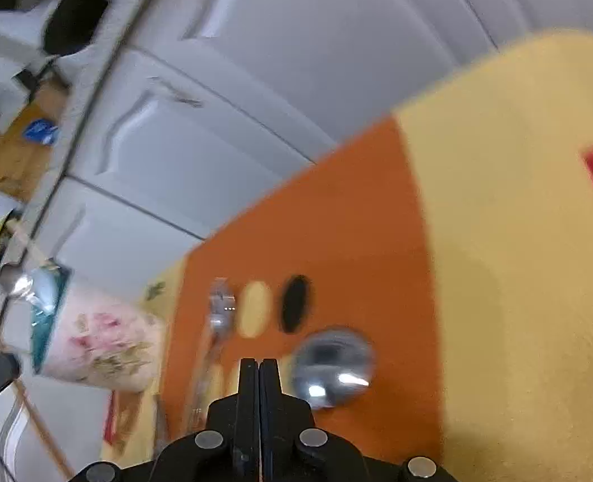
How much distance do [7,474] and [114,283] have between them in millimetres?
540

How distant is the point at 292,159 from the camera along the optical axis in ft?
2.363

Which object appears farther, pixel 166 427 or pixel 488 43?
pixel 488 43

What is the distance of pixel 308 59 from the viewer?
51.4 centimetres

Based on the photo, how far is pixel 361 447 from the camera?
0.414 ft

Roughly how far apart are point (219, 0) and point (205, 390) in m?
0.518

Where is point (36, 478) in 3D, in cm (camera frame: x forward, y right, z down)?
(44.2, -53.9, 49.4)

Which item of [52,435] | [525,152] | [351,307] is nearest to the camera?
[525,152]

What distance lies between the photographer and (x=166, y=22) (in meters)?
0.447

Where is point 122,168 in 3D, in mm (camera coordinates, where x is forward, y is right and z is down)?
(744, -411, -185)

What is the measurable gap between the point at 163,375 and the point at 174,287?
0.336 feet

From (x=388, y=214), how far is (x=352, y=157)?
5.9 cm

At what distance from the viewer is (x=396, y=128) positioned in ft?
0.658

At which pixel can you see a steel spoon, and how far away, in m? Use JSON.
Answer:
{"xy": [331, 368], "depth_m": 0.144}

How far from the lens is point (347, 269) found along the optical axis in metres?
0.184

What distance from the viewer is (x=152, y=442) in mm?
251

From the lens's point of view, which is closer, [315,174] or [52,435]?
[315,174]

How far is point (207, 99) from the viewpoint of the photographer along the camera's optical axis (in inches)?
23.18
